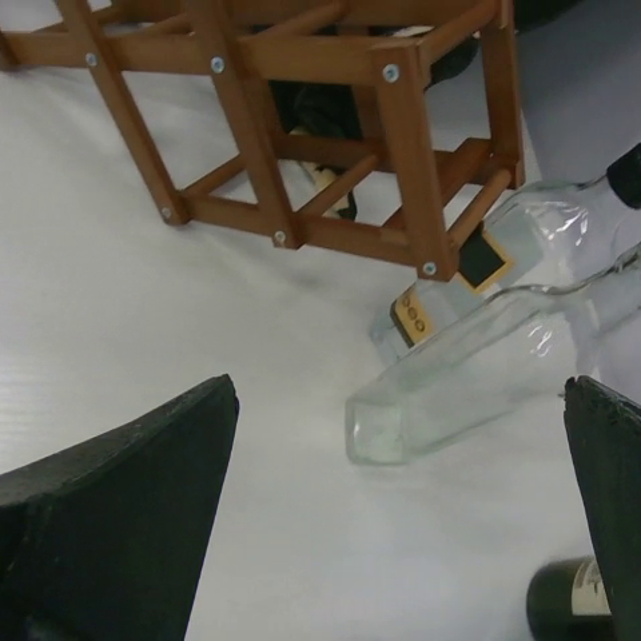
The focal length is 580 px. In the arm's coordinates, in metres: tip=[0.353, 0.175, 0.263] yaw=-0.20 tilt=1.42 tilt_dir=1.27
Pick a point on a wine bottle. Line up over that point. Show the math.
Wine bottle: pixel (566, 597)
Where the gripper would land: (172, 529)
Gap right in the picture ~ 0.267 m
Gap up in the picture ~ -0.032 m
Picture right, in the arm's axes = (cos(yaw), sin(yaw)) = (cos(-0.20), sin(-0.20)) = (0.980, -0.199)
Picture up, in the arm's axes = (-sin(yaw), cos(yaw)) = (0.199, 0.980)
Move = gap right * picture right + gap up * picture up = 0.267 * (0.980, -0.199) + (-0.032) * (0.199, 0.980) = (0.255, -0.084) m
Goal = tip + move = (0.353, 0.175) + (0.255, -0.084) = (0.608, 0.091) m
Length of the move = sqrt(0.255**2 + (-0.084)**2) = 0.268 m
Lined up before the move (within 0.02 m)? 0.268 >= 0.02, so no
